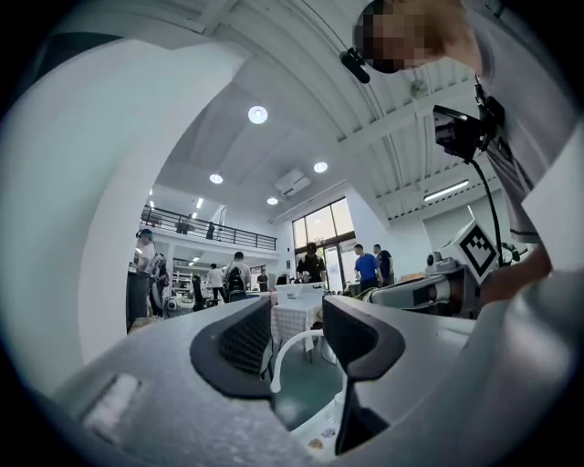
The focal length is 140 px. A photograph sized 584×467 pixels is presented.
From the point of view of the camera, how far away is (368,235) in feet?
15.564

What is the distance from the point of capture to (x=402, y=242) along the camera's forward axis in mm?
3885

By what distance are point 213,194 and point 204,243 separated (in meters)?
2.433

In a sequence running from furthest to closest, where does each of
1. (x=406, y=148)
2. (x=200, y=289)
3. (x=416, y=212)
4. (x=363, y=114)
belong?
(x=416, y=212) → (x=200, y=289) → (x=406, y=148) → (x=363, y=114)

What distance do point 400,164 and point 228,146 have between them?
542.0 cm

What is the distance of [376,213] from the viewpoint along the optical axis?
10.500 ft

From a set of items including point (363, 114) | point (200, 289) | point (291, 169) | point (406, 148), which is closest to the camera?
point (363, 114)

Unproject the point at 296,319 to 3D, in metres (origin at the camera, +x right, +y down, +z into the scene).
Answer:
(0.018, 1.033, 1.441)

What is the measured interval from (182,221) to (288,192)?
473.5cm

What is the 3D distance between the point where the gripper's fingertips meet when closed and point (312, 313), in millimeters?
1624

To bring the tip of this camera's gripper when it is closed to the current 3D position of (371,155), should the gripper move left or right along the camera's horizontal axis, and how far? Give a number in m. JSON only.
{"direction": "right", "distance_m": 1.175}

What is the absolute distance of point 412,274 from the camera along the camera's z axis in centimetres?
344.5

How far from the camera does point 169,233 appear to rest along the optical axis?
403.8 cm

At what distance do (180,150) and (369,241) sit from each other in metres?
7.922

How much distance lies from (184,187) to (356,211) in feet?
24.200

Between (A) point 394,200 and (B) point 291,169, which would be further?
(B) point 291,169

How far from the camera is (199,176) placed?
5092mm

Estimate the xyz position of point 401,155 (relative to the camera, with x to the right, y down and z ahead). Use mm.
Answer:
(1707, -1212, 1728)

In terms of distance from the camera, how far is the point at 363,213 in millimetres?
5063

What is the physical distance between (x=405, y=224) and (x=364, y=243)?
1.574m

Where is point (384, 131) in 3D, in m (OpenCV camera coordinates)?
(1.056, -1.166, 1.243)

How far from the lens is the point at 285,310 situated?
1606 mm

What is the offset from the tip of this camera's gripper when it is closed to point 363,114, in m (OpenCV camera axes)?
(0.787, -1.398, 1.101)

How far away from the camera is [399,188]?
2.555m

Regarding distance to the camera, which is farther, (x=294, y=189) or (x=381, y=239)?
(x=294, y=189)

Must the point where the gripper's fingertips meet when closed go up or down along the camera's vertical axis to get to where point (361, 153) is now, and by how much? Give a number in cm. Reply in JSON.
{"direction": "up", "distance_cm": 120.3}

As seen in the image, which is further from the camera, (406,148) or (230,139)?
(230,139)
